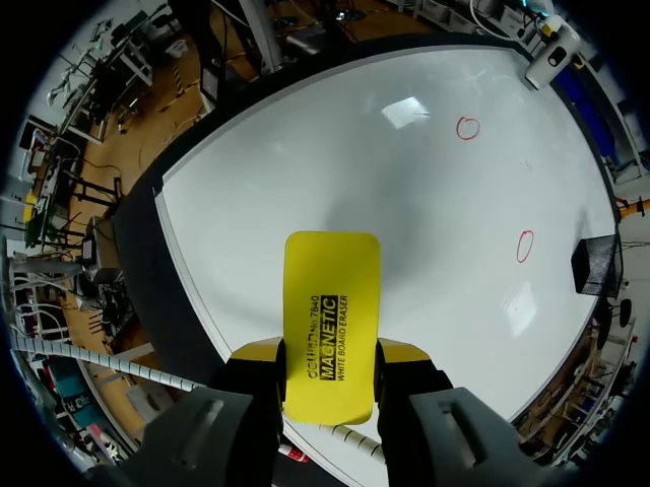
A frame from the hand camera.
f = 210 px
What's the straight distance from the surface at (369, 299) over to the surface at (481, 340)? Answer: Estimated: 188 mm.
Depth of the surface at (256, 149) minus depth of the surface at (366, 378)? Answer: 118 mm farther.
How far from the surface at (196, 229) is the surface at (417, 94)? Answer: roughly 306 mm
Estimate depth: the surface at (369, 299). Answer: 91 mm or so.
